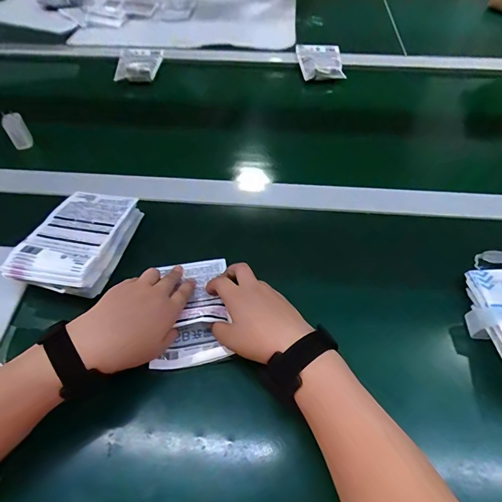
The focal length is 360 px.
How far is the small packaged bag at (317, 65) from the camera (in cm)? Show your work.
Edge pixels: (298, 63), (342, 63)
Physical span: about 9.8 cm
Span in pixels = 342 - 298 = 44 px
Depth = focal length * physical span / span in pixels = 360 * 9.8 / 44 = 80.2 cm
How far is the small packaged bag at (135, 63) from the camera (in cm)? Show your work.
Edge pixels: (116, 65), (160, 65)
Physical span: about 10.0 cm
Span in pixels = 160 - 116 = 44 px
Depth = focal length * physical span / span in pixels = 360 * 10.0 / 44 = 81.8 cm
